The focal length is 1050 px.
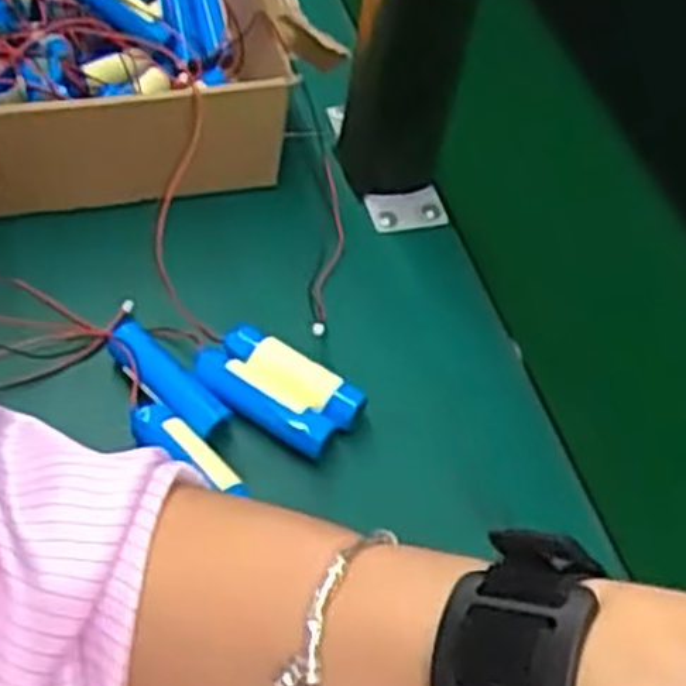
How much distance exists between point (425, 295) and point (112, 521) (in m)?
0.26

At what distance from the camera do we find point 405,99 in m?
0.54

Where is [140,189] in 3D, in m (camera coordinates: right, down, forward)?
(-0.100, -0.076, 0.513)

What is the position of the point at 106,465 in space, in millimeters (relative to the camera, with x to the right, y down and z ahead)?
(-73, 38, 323)

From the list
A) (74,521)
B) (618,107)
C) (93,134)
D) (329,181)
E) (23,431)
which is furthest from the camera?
(618,107)

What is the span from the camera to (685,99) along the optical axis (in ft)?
2.36

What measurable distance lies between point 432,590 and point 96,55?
38.2cm

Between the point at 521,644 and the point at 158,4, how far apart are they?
445mm

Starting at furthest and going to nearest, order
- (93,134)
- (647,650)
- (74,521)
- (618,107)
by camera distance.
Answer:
(618,107)
(93,134)
(74,521)
(647,650)

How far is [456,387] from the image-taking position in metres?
0.50

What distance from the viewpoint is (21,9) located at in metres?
0.53

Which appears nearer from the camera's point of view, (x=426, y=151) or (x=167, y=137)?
(x=167, y=137)

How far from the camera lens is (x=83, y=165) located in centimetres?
49.3

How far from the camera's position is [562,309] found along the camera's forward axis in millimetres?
596

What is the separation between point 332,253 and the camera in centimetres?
51.7

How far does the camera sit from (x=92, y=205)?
51.5 centimetres

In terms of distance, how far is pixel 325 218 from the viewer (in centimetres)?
52.7

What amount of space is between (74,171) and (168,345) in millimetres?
98

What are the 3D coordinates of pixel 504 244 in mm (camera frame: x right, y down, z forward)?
(89, -54, 585)

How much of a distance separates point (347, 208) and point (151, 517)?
27.3cm

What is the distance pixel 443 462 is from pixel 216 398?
108mm

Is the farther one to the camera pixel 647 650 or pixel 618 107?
pixel 618 107

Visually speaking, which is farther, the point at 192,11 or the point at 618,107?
the point at 618,107
